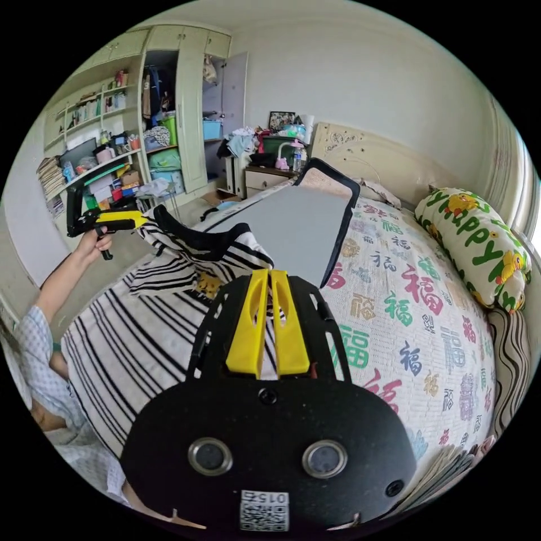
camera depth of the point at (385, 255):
0.579 m
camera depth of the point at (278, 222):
0.675 m
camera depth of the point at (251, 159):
1.601 m
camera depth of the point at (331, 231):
0.661 m
